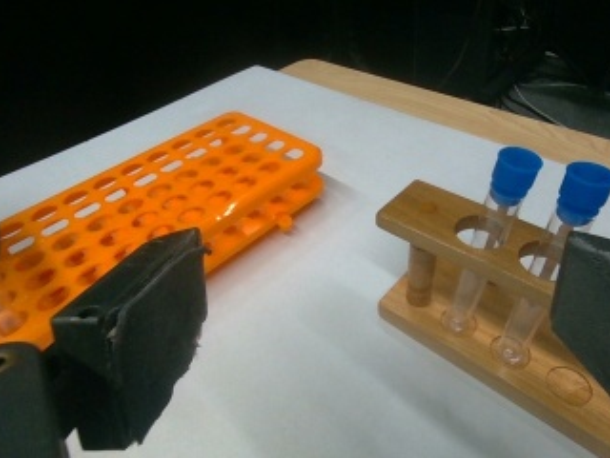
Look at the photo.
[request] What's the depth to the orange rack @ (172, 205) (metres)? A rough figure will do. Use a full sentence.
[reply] The distance from the camera to the orange rack @ (172, 205) comes out to 0.29 m.
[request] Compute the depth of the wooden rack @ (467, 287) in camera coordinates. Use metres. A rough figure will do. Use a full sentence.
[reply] The distance between the lens and the wooden rack @ (467, 287) is 0.20 m.
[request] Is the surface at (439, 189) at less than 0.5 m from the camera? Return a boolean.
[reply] True
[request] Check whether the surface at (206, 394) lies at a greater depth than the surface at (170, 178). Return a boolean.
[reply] False
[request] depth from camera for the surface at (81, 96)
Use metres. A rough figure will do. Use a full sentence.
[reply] The camera sees the surface at (81, 96) at a depth of 1.13 m.
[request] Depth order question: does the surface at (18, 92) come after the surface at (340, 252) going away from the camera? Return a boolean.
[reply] True
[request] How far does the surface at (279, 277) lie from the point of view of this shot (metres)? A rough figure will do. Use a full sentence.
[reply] Looking through the camera, the surface at (279, 277) is about 0.29 m away.
